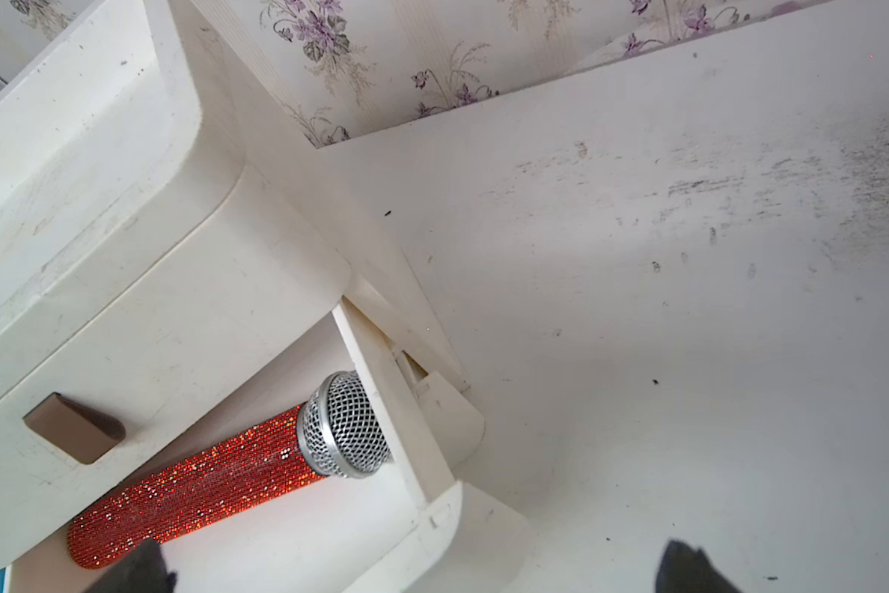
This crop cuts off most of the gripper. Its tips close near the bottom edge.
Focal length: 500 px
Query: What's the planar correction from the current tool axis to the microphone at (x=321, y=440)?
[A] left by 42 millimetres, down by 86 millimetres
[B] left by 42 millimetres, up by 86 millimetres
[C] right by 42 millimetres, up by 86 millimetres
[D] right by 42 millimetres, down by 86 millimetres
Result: [A]
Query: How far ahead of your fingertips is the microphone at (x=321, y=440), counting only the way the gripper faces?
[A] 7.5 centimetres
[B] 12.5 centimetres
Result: [B]
